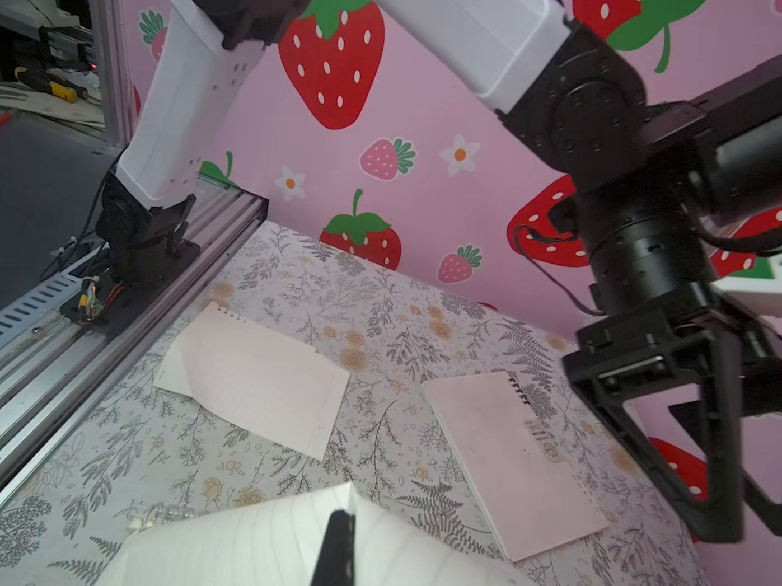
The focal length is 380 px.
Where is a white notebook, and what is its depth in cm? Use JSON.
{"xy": [256, 376], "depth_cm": 45.9}
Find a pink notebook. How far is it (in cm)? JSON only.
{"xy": [539, 509], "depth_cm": 43.9}
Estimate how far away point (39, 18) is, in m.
1.023
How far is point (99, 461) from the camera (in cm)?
34.6
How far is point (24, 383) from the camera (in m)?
0.377
